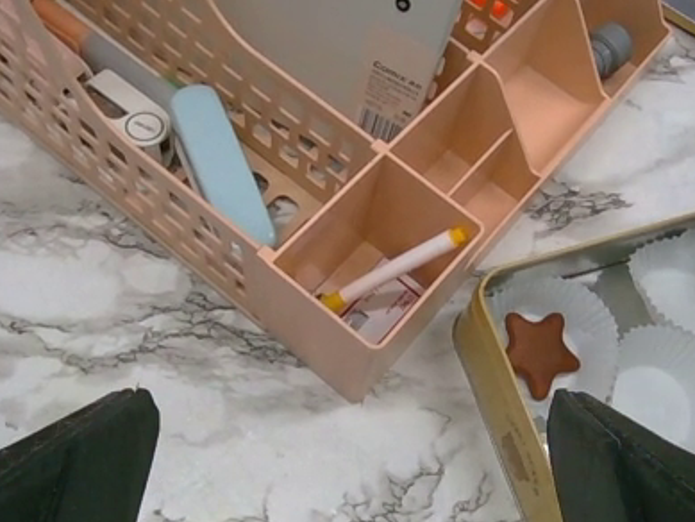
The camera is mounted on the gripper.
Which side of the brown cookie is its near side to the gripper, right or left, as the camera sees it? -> Left
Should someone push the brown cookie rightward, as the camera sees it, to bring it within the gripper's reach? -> No
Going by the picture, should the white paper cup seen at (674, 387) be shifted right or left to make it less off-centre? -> Left
